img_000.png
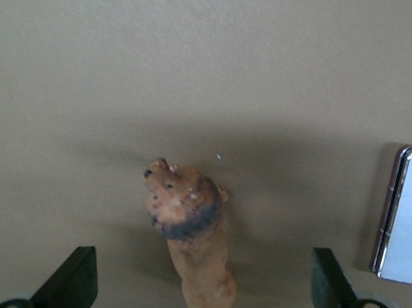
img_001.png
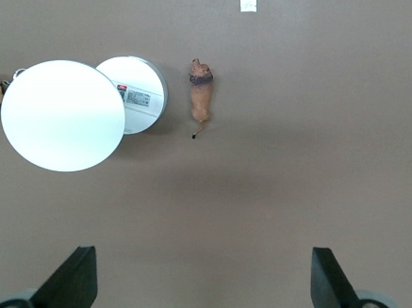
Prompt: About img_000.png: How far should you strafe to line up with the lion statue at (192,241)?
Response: left: 6 millimetres

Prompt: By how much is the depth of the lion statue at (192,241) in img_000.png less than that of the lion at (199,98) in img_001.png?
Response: 362 millimetres

